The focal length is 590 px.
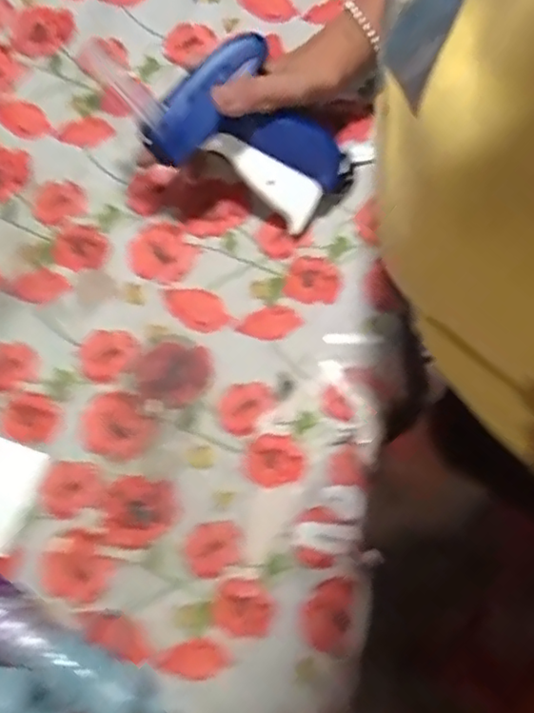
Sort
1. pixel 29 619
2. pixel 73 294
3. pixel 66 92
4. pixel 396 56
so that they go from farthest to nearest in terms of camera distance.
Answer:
pixel 66 92, pixel 73 294, pixel 29 619, pixel 396 56

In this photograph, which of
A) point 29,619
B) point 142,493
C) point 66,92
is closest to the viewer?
point 29,619

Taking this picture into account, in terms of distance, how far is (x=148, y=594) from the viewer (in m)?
0.370

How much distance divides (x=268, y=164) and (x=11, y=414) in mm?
249

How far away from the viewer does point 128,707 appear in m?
0.329

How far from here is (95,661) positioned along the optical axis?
0.333m

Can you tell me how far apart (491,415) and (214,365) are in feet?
0.614

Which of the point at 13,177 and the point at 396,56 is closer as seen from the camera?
the point at 396,56

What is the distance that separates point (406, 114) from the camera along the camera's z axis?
0.223 m

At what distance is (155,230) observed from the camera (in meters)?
0.450

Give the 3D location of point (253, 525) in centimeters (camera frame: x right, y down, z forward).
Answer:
(-0.9, 11.3, 38.2)

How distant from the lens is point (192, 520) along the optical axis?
38.8cm

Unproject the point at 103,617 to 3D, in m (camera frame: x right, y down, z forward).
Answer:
(-0.106, 0.169, 0.367)

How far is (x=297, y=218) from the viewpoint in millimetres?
427

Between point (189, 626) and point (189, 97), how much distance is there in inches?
13.51

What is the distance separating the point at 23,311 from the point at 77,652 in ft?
0.785

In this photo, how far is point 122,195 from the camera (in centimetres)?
46.5

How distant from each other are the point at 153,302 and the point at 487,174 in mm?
298

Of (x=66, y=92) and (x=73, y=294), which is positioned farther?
(x=66, y=92)

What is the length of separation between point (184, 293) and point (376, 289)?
0.456ft

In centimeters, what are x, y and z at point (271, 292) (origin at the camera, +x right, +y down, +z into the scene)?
(0.3, -4.5, 42.9)

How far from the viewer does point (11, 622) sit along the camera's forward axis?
0.338 metres

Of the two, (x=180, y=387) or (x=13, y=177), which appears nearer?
(x=180, y=387)
